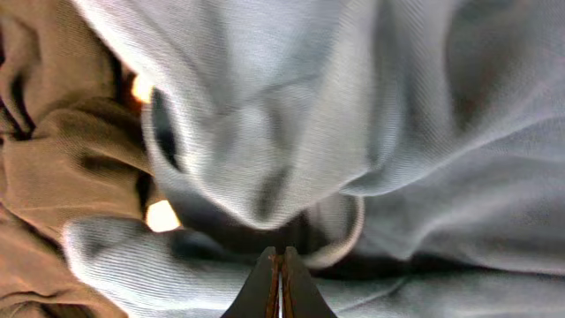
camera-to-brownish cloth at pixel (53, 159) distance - 14 centimeters
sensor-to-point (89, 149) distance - 14 centimeters
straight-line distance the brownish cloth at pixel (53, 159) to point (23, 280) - 13 centimeters
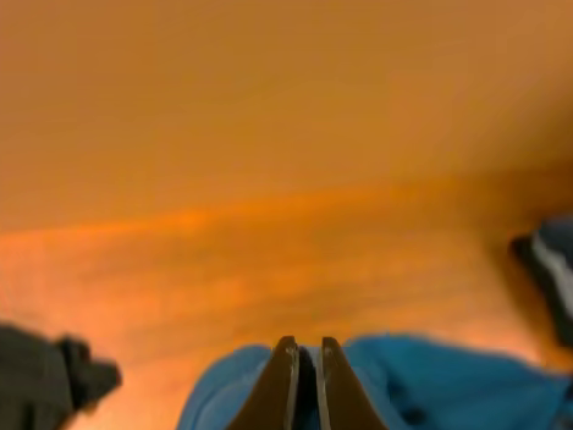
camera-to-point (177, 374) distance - 50 centimeters
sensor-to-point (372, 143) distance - 64 centimeters
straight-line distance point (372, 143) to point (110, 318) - 46 centimeters
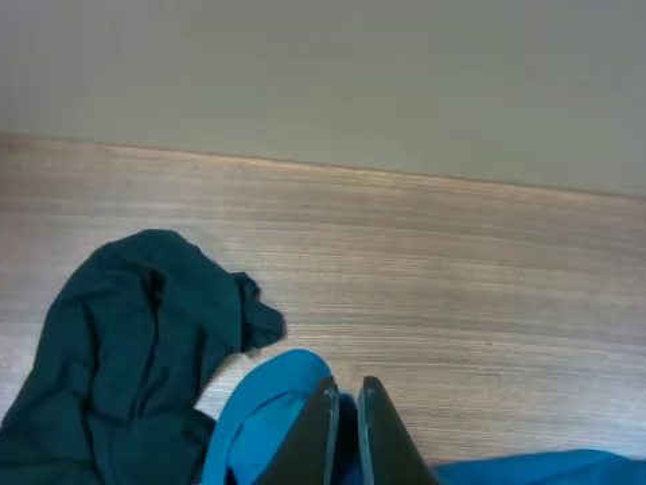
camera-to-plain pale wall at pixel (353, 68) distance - 49 centimeters
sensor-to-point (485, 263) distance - 56 centimeters
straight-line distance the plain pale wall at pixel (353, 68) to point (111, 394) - 43 centimeters
